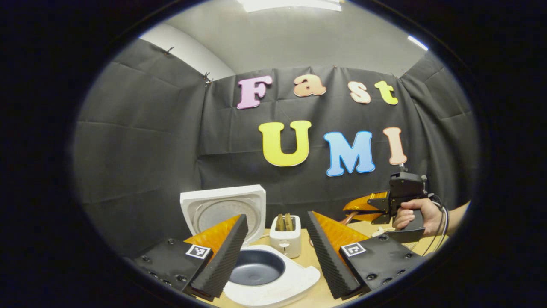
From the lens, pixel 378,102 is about 76 centimetres away.
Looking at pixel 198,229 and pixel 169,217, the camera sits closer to pixel 198,229.
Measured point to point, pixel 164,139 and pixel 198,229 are 69 centimetres apart.
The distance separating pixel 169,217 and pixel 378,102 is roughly 173 centimetres.
